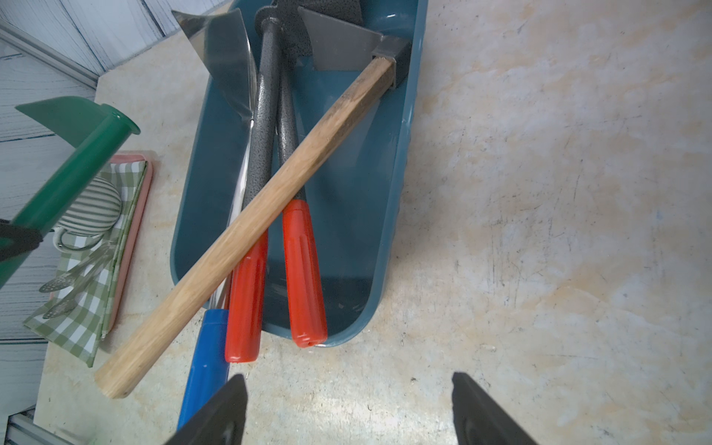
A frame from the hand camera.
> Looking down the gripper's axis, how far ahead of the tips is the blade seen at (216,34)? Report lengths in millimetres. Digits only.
228
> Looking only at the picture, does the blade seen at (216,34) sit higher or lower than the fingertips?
higher
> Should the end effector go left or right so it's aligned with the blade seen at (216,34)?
left
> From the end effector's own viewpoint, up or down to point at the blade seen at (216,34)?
up
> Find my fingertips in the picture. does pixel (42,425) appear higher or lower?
lower
